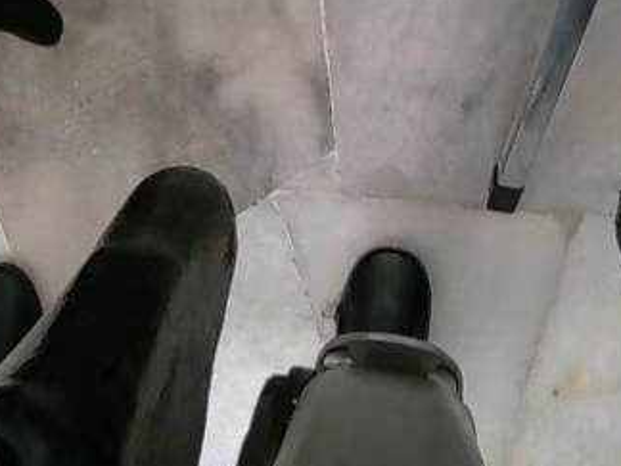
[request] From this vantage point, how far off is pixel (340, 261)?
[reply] 0.647m.
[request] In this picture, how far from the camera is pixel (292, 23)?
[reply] About 0.634m from the camera.
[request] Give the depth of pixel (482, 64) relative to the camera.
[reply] Estimated at 0.623m.
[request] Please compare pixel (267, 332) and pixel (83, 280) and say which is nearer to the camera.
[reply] Pixel (83, 280) is nearer.
